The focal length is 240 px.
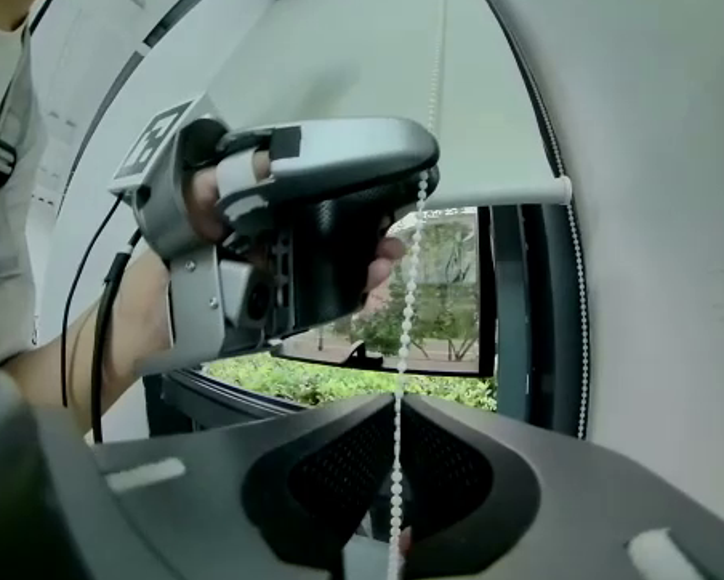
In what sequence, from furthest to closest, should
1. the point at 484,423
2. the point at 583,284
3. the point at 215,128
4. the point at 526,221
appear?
the point at 526,221
the point at 583,284
the point at 215,128
the point at 484,423

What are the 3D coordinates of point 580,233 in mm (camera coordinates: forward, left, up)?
(169, -204, 54)

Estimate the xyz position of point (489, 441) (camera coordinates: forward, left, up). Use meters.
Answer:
(0.061, -0.037, -0.047)

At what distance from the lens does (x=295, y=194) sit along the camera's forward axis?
10.8 centimetres

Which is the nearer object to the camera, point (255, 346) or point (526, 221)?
point (255, 346)

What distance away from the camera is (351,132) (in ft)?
0.33

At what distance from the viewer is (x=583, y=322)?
0.526ft

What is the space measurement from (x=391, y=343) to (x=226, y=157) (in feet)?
1.89

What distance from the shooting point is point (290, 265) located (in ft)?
0.46

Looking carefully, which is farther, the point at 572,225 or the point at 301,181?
the point at 572,225

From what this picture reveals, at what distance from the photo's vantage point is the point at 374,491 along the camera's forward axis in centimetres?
8.6

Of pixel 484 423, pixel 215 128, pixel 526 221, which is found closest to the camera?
pixel 484 423

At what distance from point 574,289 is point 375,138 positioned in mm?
210

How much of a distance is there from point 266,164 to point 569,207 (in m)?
0.26

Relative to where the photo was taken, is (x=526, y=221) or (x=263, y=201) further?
(x=526, y=221)

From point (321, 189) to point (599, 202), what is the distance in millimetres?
207

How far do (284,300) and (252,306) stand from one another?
0.081 feet

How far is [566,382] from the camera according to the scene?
0.528 ft

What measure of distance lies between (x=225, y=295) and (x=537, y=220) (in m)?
0.28

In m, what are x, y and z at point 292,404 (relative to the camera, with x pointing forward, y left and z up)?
(0.342, 0.106, -0.168)

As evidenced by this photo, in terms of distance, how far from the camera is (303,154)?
99mm

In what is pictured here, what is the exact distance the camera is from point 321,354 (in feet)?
2.30

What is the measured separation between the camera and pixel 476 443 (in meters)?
0.06
